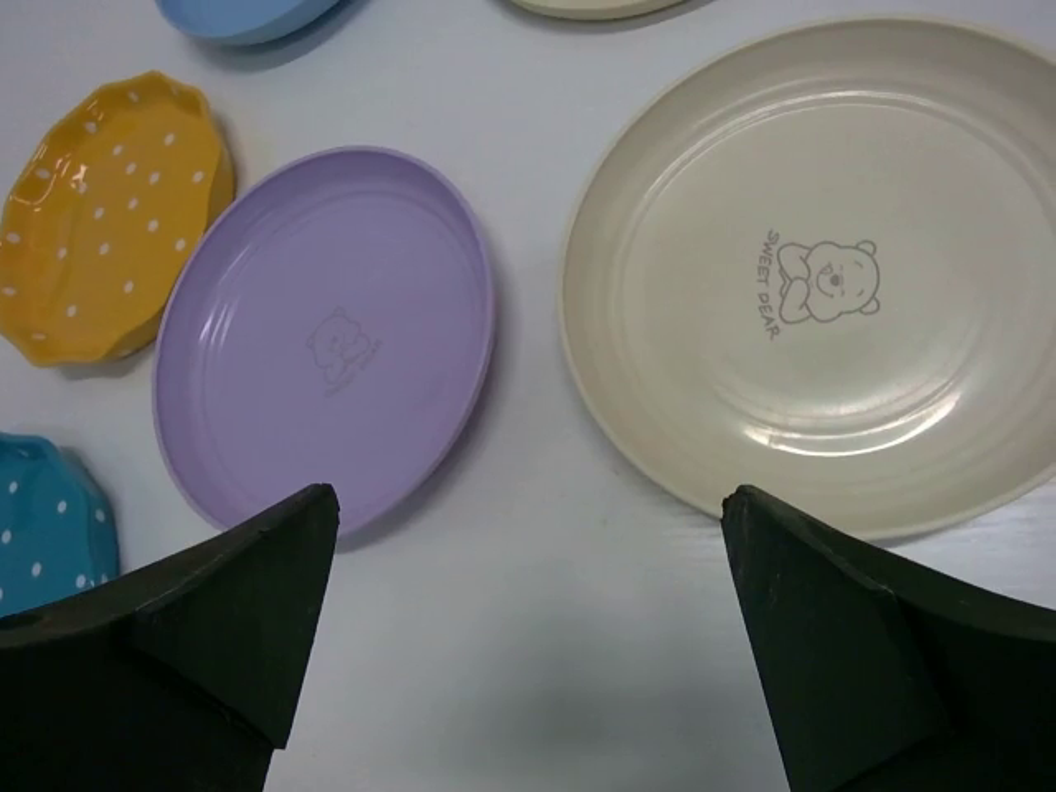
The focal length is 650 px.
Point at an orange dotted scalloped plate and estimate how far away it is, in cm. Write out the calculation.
Location: (126, 182)
Edge pixels: (29, 358), (183, 85)
Apparent span = √((183 − 29)² + (358 − 85)²) = 313 px
Physical span ≈ 19.0 cm
Distance from the camera = focal length × physical span ÷ apparent span = 650 × 19.0 ÷ 313 = 39.5 cm
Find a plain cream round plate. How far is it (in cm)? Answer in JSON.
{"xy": [809, 287], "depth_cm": 24.9}
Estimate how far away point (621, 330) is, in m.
0.27
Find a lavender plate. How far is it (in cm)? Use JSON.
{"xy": [327, 329], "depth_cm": 32.9}
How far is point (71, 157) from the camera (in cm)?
43.7
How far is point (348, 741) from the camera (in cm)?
28.0
